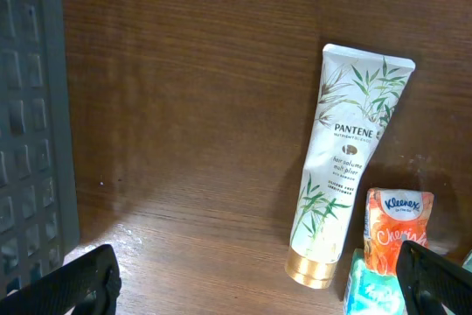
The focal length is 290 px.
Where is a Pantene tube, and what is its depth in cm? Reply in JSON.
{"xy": [364, 77], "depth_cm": 23.4}
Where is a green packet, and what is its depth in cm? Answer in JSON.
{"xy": [374, 294], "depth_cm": 27.3}
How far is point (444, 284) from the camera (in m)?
0.072
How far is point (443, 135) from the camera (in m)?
0.257
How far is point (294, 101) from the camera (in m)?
0.266
